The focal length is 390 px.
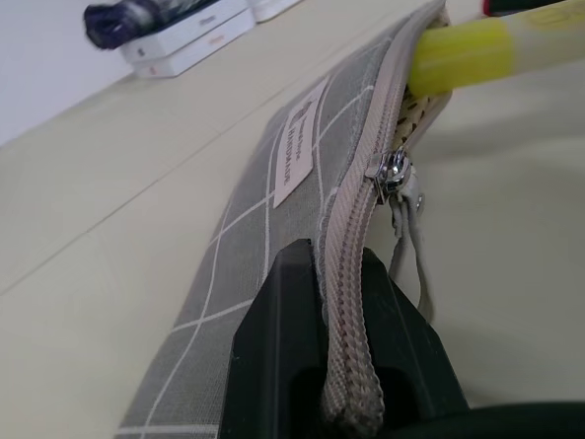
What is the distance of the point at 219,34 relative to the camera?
20.65 inches

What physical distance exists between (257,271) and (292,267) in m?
0.05

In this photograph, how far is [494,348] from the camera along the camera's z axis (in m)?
0.12

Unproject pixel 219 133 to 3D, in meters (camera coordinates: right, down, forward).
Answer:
(-0.059, -0.070, 0.315)

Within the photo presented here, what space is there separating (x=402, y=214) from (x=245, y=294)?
60 mm

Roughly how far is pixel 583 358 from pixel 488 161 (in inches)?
3.88

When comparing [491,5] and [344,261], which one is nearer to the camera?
[344,261]

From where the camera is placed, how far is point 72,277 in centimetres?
22.3

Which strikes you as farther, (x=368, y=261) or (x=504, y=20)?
(x=504, y=20)

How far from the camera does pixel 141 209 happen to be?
0.26 m

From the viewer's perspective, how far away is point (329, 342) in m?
0.06

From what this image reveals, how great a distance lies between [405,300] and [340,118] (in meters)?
0.07

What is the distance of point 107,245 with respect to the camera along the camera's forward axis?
0.785ft

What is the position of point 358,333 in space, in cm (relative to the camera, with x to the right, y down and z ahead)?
(1.0, 1.8, 6.2)

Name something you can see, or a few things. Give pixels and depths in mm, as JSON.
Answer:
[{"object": "grid pouch", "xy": [304, 177], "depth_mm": 127}]

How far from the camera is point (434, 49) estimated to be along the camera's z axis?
0.14m

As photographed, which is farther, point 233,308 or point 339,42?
point 339,42

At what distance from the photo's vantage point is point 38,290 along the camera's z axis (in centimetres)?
22.3
